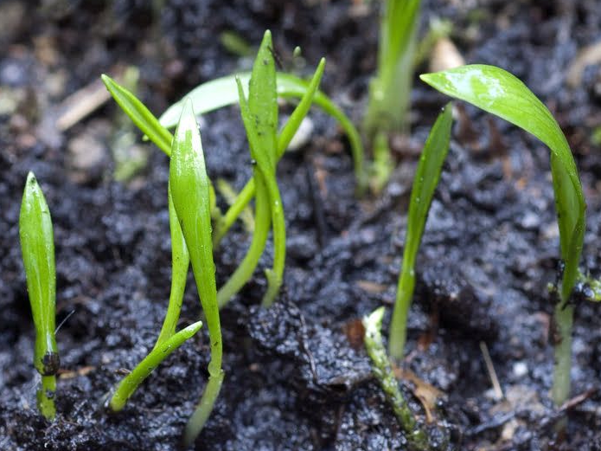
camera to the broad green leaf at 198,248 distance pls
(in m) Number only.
0.132

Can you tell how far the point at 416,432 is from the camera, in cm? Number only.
14.3

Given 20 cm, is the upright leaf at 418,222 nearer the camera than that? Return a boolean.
True

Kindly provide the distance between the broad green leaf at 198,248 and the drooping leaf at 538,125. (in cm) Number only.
4.3

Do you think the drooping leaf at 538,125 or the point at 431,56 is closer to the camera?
drooping leaf at 538,125

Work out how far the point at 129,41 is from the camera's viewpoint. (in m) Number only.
0.199

